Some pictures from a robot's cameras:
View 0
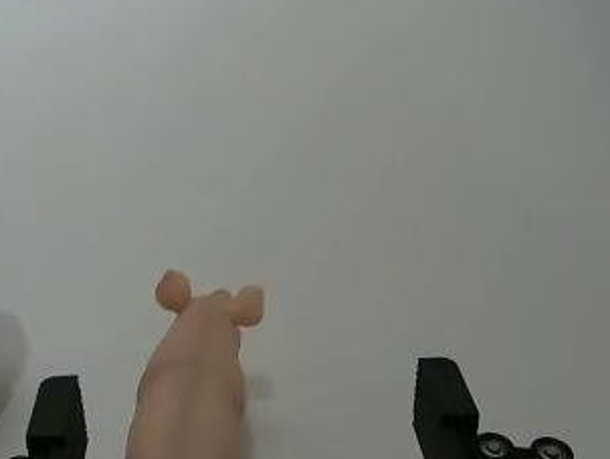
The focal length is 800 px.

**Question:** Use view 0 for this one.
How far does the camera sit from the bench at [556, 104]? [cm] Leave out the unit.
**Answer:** 38.7

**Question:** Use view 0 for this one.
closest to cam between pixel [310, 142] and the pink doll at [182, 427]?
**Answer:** pink doll at [182, 427]

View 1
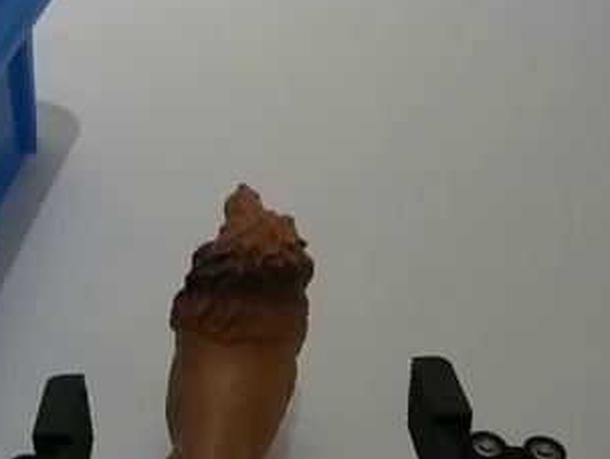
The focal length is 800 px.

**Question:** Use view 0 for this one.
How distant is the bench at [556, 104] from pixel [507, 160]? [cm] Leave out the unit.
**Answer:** 5.3

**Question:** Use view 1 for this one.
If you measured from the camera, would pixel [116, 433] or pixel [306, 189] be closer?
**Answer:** pixel [116, 433]

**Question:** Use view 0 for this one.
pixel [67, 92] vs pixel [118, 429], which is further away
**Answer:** pixel [67, 92]

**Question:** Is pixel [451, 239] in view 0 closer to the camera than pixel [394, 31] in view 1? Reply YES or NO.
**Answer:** YES.

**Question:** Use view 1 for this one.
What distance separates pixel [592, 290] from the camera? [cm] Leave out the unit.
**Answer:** 30.0

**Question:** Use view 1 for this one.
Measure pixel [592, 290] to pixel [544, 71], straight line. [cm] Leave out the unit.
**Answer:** 13.1

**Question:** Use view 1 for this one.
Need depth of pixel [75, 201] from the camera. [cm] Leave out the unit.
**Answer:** 28.2

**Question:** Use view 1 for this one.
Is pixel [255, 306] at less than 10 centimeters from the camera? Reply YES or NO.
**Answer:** NO.

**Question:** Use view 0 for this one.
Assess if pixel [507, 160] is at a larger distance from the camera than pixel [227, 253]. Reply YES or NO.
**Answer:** YES.

